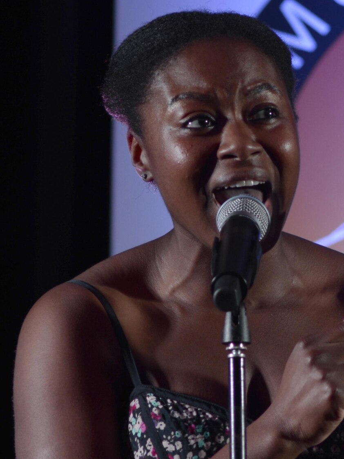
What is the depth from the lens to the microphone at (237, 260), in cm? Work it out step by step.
Edges: (249, 195), (219, 309)
Real span across the view ≈ 9.7 cm
Span in the image = √((249 − 219)² + (309 − 195)²) = 118 px
Focal length ≈ 4650 px
Distance = focal length × real span / span in the image = 4650 × 9.7 / 118 = 382.2 cm
